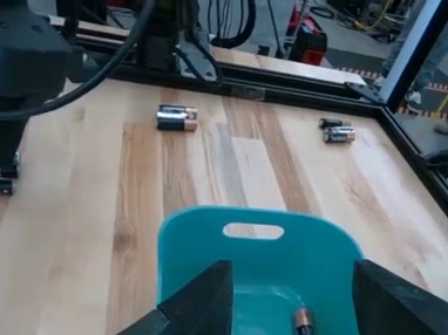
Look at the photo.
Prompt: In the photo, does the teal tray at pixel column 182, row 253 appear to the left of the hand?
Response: Yes.

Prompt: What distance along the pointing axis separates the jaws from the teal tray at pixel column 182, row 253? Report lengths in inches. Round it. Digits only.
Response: 6

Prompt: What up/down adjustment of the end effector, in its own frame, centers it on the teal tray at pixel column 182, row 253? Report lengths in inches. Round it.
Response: 3 down

